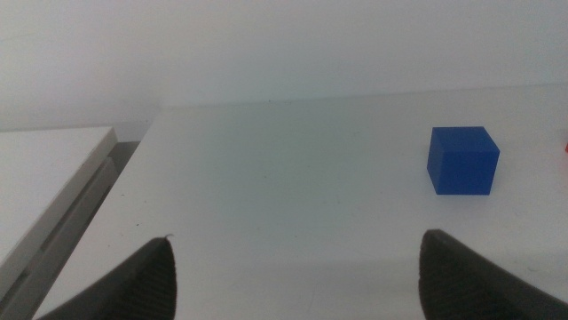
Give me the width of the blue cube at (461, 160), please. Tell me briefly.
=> Just about 6.7 cm.
